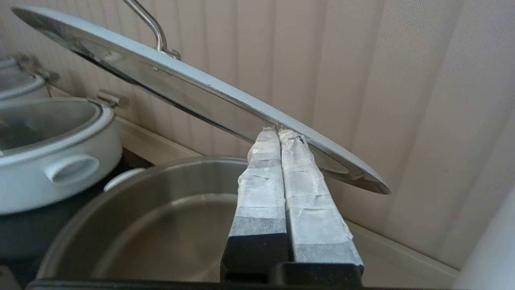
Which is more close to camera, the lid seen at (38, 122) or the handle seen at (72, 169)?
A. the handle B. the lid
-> A
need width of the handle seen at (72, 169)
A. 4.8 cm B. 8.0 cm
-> A
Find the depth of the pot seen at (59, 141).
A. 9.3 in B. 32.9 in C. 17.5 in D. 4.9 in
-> C
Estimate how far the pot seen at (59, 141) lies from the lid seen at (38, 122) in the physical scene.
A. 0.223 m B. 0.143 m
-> A
